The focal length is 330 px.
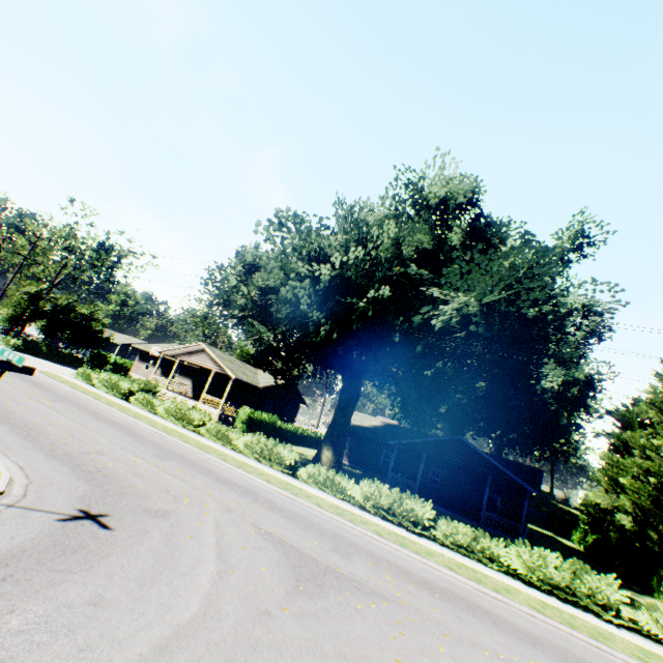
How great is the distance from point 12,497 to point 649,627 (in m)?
19.6

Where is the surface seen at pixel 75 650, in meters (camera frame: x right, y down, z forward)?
(-3.01, 3.74, 3.89)

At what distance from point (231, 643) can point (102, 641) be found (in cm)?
171

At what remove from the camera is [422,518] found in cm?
1494

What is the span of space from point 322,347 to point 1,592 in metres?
17.4

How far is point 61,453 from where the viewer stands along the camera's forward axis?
9.95 meters

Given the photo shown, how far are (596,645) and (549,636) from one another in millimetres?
1817

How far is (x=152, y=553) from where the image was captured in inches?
251

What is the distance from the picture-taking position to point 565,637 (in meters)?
9.43

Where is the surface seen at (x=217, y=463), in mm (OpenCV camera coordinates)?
(-5350, 6173, 15492)

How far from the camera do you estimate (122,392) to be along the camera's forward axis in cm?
2439

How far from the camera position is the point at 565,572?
12711 millimetres

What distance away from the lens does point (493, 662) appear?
678 centimetres

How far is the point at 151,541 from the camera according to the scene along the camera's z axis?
680cm

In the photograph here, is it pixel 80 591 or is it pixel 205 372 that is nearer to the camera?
pixel 80 591

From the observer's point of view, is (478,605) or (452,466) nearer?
(478,605)

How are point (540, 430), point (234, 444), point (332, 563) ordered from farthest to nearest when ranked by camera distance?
point (540, 430), point (234, 444), point (332, 563)

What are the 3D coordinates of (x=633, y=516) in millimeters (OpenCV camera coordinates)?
(22887, 14015, 25125)

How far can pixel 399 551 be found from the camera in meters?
11.9

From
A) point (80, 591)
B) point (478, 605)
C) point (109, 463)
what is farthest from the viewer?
point (109, 463)

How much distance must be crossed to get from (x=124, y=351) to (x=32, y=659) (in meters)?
82.3

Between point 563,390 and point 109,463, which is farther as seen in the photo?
point 563,390

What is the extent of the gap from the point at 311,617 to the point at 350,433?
31.4 m
